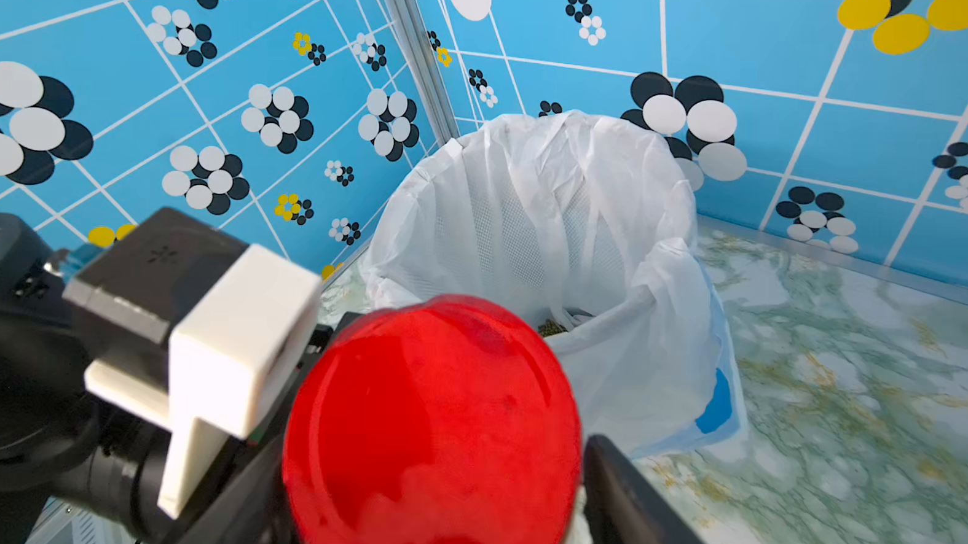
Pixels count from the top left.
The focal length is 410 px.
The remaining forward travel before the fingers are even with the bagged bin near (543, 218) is 32.9 cm.
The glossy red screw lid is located 2.4 cm from the end effector's fingertips.
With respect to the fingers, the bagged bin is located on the right.
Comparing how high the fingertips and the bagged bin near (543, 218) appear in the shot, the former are lower.
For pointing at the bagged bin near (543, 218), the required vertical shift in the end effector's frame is down.
